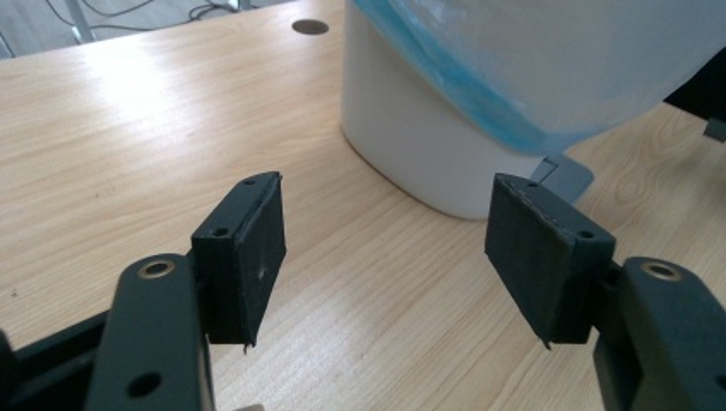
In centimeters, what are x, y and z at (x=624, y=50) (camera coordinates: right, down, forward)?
(11.9, -7.1, 16.7)

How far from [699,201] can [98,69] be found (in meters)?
0.59

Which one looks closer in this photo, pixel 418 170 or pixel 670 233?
pixel 418 170

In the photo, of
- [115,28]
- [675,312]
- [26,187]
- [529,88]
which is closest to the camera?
[675,312]

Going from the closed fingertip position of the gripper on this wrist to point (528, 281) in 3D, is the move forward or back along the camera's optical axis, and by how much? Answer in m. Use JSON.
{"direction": "back", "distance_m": 0.018}

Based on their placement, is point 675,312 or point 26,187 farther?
point 26,187

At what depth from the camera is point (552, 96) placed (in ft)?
0.62

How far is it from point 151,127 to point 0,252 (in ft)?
0.46

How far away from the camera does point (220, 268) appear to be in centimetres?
7.6

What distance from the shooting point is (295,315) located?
222 mm

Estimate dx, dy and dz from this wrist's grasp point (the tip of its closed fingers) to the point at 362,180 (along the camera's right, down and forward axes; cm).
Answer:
(-0.5, -1.6, 19.8)

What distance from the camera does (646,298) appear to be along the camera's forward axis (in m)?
0.06

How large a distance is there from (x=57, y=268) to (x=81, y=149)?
115 millimetres

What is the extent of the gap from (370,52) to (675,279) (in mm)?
220

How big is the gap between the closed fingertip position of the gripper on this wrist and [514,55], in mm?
121

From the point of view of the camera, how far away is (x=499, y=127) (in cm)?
21.2

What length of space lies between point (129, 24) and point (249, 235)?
2133 mm

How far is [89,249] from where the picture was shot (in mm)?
237

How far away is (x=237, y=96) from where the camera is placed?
1.201ft

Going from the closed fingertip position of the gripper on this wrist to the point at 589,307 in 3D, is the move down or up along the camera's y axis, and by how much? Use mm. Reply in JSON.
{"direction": "down", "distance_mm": 26}

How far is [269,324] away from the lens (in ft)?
0.71

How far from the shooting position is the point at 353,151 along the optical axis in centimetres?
32.9

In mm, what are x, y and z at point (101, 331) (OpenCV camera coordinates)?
(-48, 23, 67)

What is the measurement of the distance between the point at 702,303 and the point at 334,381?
17.4 cm

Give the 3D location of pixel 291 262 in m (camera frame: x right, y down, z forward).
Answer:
(-0.047, 0.038, 0.246)

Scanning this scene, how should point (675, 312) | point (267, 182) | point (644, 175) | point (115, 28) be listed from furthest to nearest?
point (115, 28)
point (644, 175)
point (267, 182)
point (675, 312)

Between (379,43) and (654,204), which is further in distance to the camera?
(654,204)
